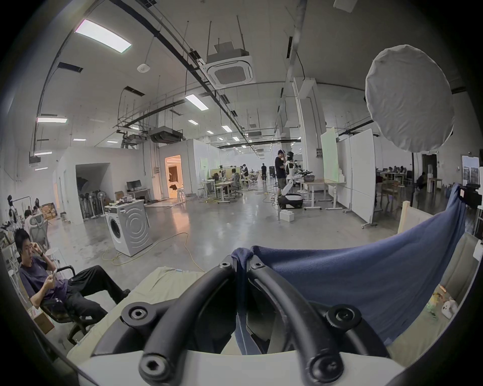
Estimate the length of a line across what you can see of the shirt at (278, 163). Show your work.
Actual size: about 64.3 cm
Edge pixels: (277, 156), (281, 177)
Size in pixels = sqrt((281 - 277)^2 + (177 - 156)^2) = 21 px
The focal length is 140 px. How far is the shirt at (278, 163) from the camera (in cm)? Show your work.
Distance from the camera = focal length * actual size / size in pixels = 140 * 64.3 / 21 = 428.7 cm
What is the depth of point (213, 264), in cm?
173.6
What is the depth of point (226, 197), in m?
5.841
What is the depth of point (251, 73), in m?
2.372
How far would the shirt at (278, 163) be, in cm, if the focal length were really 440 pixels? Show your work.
Distance from the camera = focal length * actual size / size in pixels = 440 * 64.3 / 21 = 1347.2 cm
